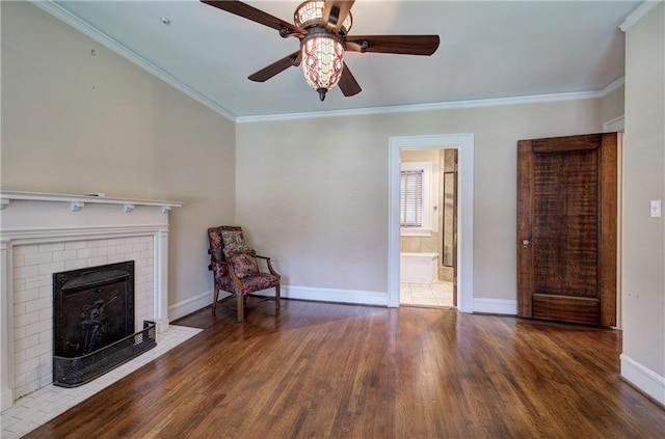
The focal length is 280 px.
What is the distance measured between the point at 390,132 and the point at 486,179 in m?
1.33

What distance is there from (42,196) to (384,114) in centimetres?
342

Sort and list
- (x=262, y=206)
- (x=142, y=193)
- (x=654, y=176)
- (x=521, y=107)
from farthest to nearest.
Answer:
(x=262, y=206) → (x=521, y=107) → (x=142, y=193) → (x=654, y=176)

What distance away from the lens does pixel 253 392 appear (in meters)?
1.91

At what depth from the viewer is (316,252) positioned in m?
3.97

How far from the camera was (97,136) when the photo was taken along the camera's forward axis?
2.32 metres

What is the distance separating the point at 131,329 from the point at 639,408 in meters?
3.81

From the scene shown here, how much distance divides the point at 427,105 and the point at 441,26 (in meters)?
1.51

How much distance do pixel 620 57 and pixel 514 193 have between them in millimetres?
1481

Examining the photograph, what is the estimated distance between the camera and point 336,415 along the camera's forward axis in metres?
1.70

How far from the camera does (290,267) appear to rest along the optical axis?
406 centimetres

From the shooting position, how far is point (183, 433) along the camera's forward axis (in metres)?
1.55

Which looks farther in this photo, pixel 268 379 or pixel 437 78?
pixel 437 78

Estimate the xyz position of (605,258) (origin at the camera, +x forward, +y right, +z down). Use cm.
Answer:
(297, 287, 42)

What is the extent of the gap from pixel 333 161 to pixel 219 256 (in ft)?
6.35

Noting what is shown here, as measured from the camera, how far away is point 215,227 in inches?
143

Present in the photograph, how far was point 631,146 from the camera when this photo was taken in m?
2.05

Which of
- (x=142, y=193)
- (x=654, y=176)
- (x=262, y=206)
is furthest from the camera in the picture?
(x=262, y=206)

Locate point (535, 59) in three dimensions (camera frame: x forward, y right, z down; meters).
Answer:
(2.57, 1.85, -1.46)

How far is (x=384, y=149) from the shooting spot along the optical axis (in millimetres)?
3736

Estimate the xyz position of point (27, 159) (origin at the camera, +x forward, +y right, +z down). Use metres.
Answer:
(1.89, -2.05, -0.40)

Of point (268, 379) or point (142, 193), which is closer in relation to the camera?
point (268, 379)

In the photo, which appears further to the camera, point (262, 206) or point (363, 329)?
point (262, 206)
